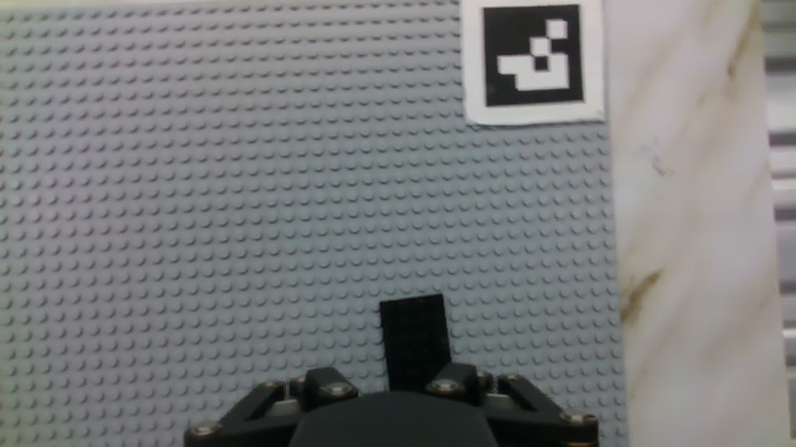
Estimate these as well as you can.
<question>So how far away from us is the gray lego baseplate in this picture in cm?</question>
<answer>27.4 centimeters</answer>
